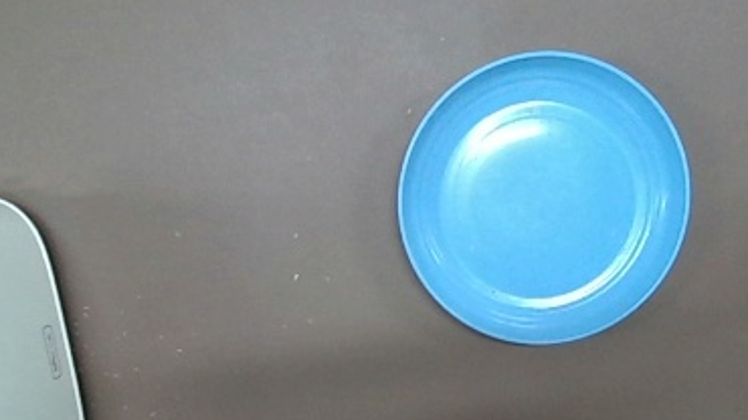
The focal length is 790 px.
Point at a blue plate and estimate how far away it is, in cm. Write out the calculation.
Pixel: (544, 184)
Opposite edges: (543, 53), (543, 344)
Size in pixels = 344 - 53 = 291 px
Actual size ≈ 19.9 cm
Distance = focal length * actual size / size in pixels = 790 * 19.9 / 291 = 54.0 cm
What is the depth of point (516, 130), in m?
0.540
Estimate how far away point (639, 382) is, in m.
0.574
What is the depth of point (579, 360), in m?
0.573
